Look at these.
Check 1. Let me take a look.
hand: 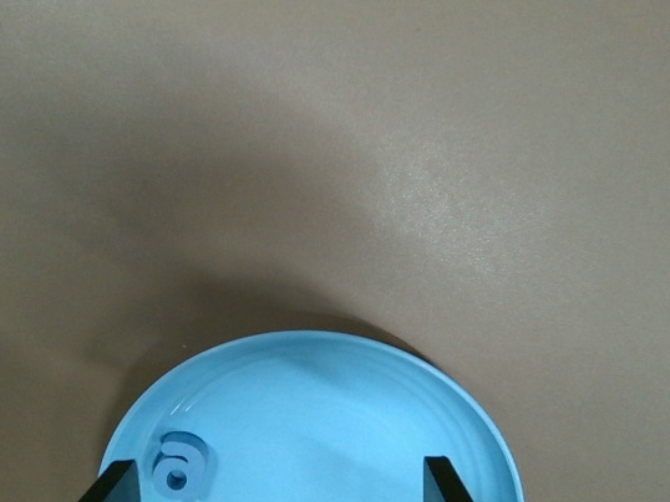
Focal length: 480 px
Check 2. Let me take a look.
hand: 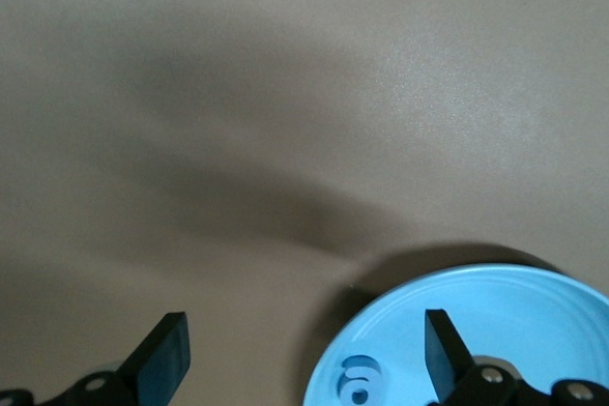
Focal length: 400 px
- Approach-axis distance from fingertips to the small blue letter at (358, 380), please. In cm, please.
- 5.6 cm
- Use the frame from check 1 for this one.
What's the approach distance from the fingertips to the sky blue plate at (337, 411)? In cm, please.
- 6.4 cm
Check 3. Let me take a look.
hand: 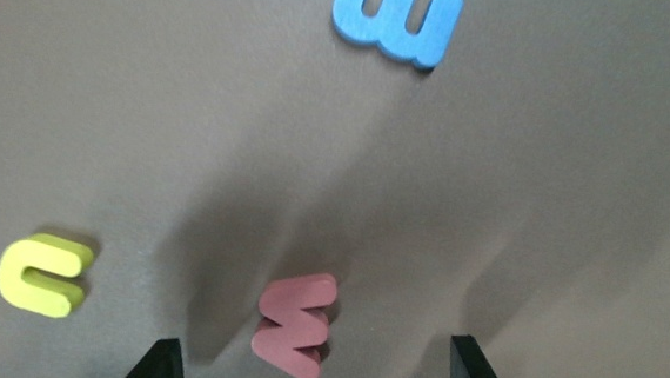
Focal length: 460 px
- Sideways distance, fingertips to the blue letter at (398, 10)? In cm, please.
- right 2.6 cm
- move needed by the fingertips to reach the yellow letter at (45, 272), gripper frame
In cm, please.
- left 8.9 cm; up 3.0 cm; back 1.1 cm
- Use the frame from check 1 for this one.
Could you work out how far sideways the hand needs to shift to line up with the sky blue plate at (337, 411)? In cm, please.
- right 2.2 cm
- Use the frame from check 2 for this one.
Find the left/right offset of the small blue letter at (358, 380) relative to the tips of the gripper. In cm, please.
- right 2.6 cm
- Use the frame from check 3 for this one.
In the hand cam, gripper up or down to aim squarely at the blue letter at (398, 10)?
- up
